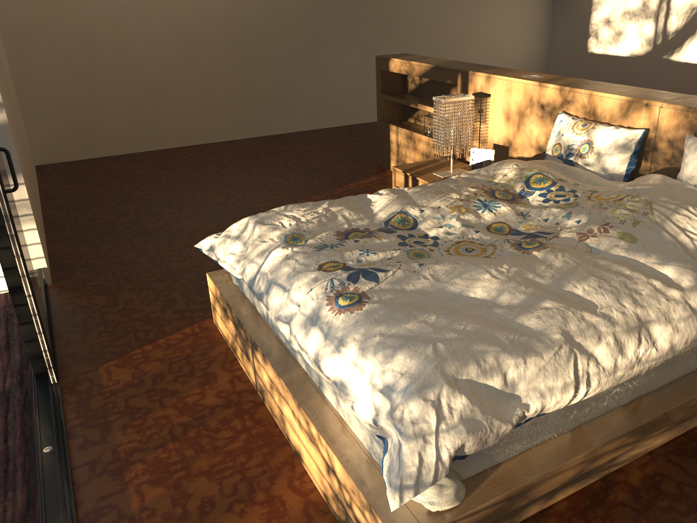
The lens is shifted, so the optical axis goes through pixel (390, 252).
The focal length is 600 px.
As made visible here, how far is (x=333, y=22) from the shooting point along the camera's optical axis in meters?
6.76

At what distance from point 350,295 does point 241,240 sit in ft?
2.68

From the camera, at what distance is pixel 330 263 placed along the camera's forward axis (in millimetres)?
2194

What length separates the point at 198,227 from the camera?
418 centimetres

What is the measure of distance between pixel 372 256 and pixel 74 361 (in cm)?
149

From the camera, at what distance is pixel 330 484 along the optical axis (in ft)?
6.02

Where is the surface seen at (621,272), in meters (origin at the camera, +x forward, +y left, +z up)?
(2.05, -0.79, -0.07)

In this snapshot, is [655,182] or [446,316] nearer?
[446,316]

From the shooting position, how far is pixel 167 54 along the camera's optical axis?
237 inches

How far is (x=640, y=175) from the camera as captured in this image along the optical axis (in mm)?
3123

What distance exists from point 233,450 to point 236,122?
5060 mm

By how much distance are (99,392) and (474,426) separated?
1.72 meters

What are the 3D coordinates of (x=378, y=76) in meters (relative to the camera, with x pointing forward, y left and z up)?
(5.26, 0.10, 1.54)

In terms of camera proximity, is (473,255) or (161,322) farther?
(161,322)

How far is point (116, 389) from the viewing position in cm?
249

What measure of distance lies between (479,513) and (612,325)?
68 centimetres

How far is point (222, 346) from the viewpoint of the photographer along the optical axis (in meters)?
2.77

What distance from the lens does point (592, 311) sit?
1862 mm

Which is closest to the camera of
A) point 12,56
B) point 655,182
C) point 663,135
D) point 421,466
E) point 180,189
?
point 421,466

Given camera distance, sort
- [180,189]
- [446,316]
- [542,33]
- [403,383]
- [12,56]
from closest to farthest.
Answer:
[403,383] → [446,316] → [180,189] → [12,56] → [542,33]

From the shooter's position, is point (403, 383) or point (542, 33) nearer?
point (403, 383)

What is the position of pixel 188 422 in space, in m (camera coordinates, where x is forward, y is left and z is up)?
(2.29, 0.77, -0.65)

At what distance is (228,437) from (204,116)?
4.90 m
